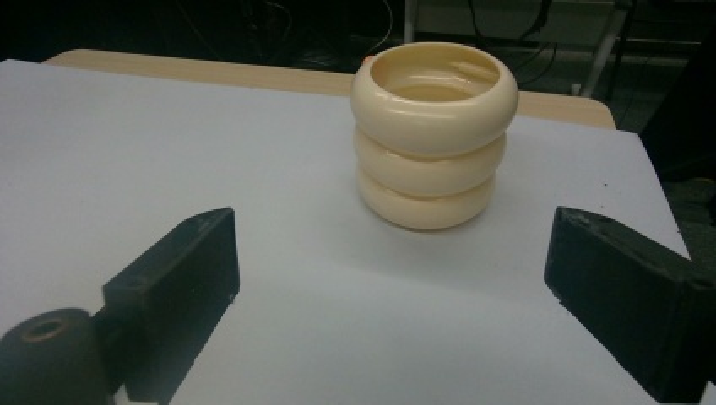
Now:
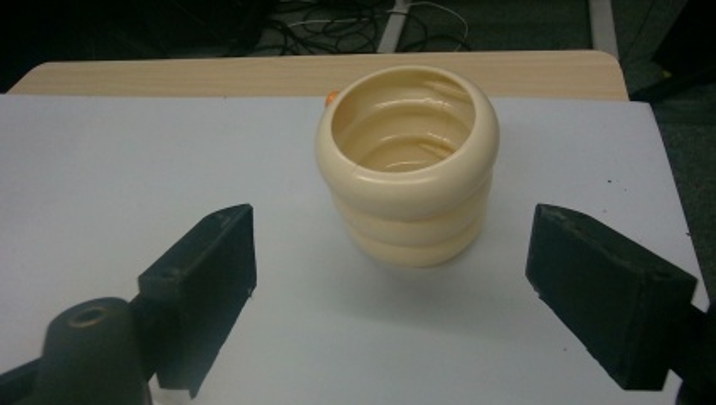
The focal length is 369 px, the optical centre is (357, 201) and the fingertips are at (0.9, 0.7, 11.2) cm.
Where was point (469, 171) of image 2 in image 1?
[487, 118]
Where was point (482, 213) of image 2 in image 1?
[491, 183]
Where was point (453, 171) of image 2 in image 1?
[473, 114]
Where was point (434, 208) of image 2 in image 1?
[455, 145]
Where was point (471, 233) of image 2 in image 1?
[480, 201]
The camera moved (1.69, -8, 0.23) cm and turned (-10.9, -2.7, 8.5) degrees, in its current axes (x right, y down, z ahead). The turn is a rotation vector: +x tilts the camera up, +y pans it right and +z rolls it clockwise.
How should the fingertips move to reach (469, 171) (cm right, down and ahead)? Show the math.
Same point in image 1: (487, 118)
Lens distortion: small
Without the rotation = (487, 118) rotated by (10.9, 2.7, -8.5) degrees = (496, 16)
Parallax in y = 16 - 171 = -155 px
Pixels from centre = 16 - 201 = -185 px
Depth = (focal length * move down - pixels from centre * move ahead) / parallax = (369 * (-8) - (-185) * 0.23) / (-155) = (-2952 - (-42.55)) / (-155) = -2909.45 / (-155) = 18.8 cm
Right of the camera = (x - centre x) * depth / focal length = (469 - 357) * 18.8 / 369 = 5.7 cm
Down from the camera = (y - centre y) * depth / focal length = (171 - 201) * 18.8 / 369 = -1.5 cm
Offset = (right, down, depth) - fingertips = (5.7, -1.5, 18.8) - (0.9, 0.7, 11.2) = (4.8, -2.2, 7.6) cm
Between the fingers? no
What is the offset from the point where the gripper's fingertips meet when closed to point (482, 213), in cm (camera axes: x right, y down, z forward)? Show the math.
Same point in image 1: (491, 183)
Lens distortion: small
Without the rotation = (491, 183) rotated by (10.9, 2.7, -8.5) degrees = (506, 88)
Parallax in y = 88 - 213 = -125 px
Pixels from centre = 88 - 201 = -113 px
Depth = (focal length * move down - pixels from centre * move ahead) / parallax = (369 * (-8) - (-113) * 0.23) / (-125) = (-2952 - (-25.99)) / (-125) = -2926.01 / (-125) = 23.4 cm
Right of the camera = (x - centre x) * depth / focal length = (482 - 357) * 23.4 / 369 = 7.9 cm
Down from the camera = (y - centre y) * depth / focal length = (213 - 201) * 23.4 / 369 = 0.8 cm
Offset = (right, down, depth) - fingertips = (7.9, 0.8, 23.4) - (0.9, 0.7, 11.2) = (7.0, 0.1, 12.2) cm
Between the fingers? no
